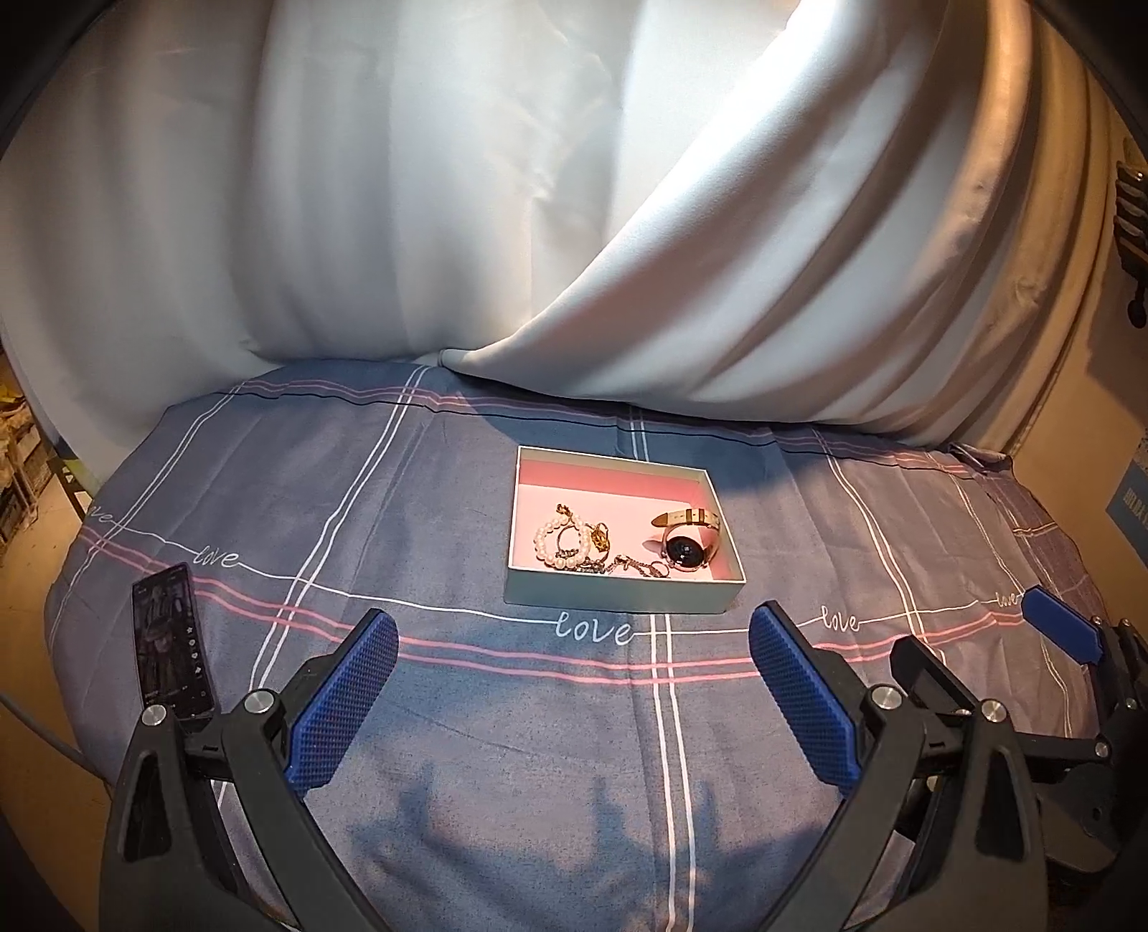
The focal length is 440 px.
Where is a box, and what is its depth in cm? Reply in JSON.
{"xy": [619, 493], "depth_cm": 47.2}
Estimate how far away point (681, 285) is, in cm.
36.2
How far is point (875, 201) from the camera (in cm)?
32.5
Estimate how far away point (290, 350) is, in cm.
55.7
